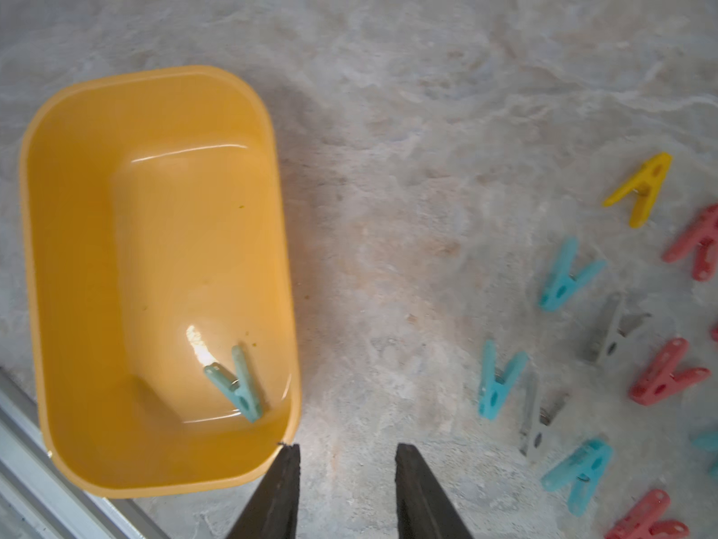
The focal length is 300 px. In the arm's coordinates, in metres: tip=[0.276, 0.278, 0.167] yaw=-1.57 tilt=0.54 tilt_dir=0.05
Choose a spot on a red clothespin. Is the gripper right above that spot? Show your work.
Red clothespin: at (706, 232)
Spot straight below the gripper: (354, 367)
Gap right in the image ≈ 0.268 m
Gap up in the image ≈ 0.103 m
Image right, in the arm's axes = (cos(yaw), sin(yaw)) = (cos(-1.57), sin(-1.57)) = (0.001, -1.000)
Image up, in the arm's axes = (-sin(yaw), cos(yaw)) = (1.000, 0.001)
Move = gap right × image right + gap up × image up = 0.268 × (0.001, -1.000) + 0.103 × (1.000, 0.001) = (0.103, -0.268) m
Target = tip + move = (0.276, 0.278) + (0.103, -0.268) = (0.379, 0.010) m
Length of the move = √(0.103² + (-0.268)²) = 0.287 m
Lined up (within 0.02 m)? 0.287 ≥ 0.02, so no
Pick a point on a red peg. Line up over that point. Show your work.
Red peg: at (652, 502)
Spot straight below the gripper: (354, 367)
Gap right in the image ≈ 0.233 m
Gap up in the image ≈ -0.091 m
Image right, in the arm's axes = (cos(yaw), sin(yaw)) = (cos(-1.57), sin(-1.57)) = (0.001, -1.000)
Image up, in the arm's axes = (-sin(yaw), cos(yaw)) = (1.000, 0.001)
Move = gap right × image right + gap up × image up = 0.233 × (0.001, -1.000) + (-0.091) × (1.000, 0.001) = (-0.091, -0.233) m
Target = tip + move = (0.276, 0.278) + (-0.091, -0.233) = (0.185, 0.045) m
Length of the move = √((-0.091)² + (-0.233)²) = 0.250 m
Lined up before the move (within 0.02 m)? 0.250 ≥ 0.02, so no
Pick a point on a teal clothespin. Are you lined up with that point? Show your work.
Teal clothespin: at (562, 285)
Spot straight below the gripper: (354, 367)
Gap right in the image ≈ 0.161 m
Gap up in the image ≈ 0.064 m
Image right, in the arm's axes = (cos(yaw), sin(yaw)) = (cos(-1.57), sin(-1.57)) = (0.001, -1.000)
Image up, in the arm's axes = (-sin(yaw), cos(yaw)) = (1.000, 0.001)
Move = gap right × image right + gap up × image up = 0.161 × (0.001, -1.000) + 0.064 × (1.000, 0.001) = (0.064, -0.161) m
Target = tip + move = (0.276, 0.278) + (0.064, -0.161) = (0.340, 0.117) m
Length of the move = √(0.064² + (-0.161)²) = 0.173 m
Lined up (within 0.02 m)? 0.173 ≥ 0.02, so no
